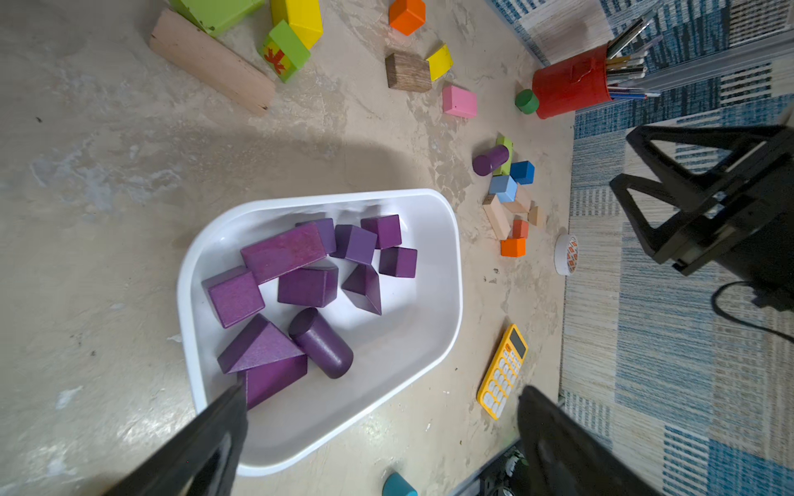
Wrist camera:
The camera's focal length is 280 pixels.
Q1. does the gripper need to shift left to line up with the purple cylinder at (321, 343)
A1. Yes

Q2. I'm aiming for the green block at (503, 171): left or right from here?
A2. Right

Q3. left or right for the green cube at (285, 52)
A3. Left

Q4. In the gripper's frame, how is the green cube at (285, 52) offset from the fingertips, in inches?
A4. Left: 2.9 inches, up: 4.4 inches and forward: 7.3 inches

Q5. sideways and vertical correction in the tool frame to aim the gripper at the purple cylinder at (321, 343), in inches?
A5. Left: 2.0 inches and down: 3.4 inches

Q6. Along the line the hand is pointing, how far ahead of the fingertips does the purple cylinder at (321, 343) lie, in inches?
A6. Around 4.1 inches

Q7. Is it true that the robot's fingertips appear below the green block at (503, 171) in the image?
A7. Yes

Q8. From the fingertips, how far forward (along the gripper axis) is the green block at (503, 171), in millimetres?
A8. Around 372 millimetres

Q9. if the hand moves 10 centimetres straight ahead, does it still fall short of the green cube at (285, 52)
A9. Yes

